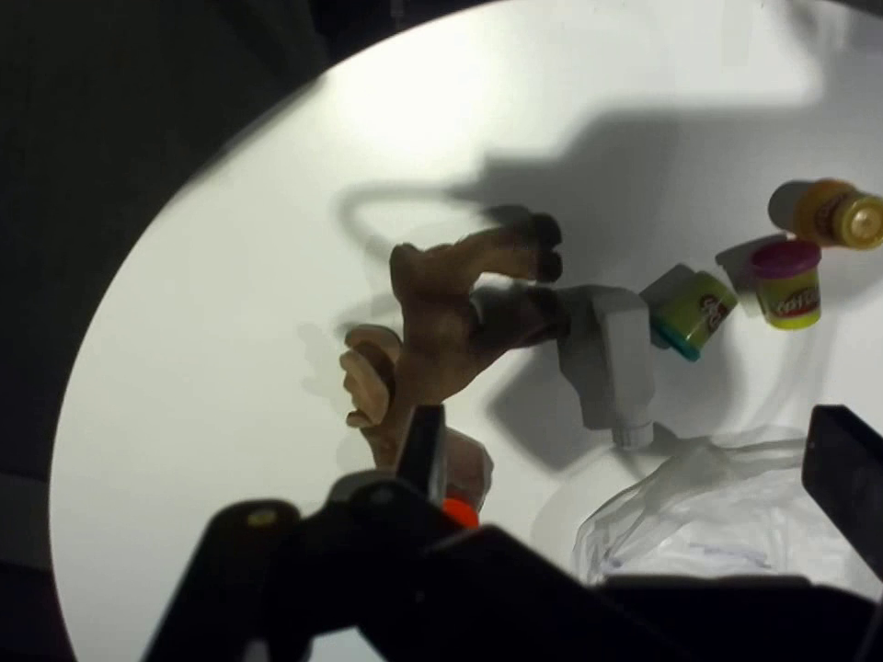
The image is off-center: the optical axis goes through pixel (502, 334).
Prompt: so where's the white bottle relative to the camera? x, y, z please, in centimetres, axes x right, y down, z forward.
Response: (8.5, -2.0, 48.4)

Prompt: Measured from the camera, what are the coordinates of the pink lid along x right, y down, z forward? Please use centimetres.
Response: (20.1, -5.3, 47.3)

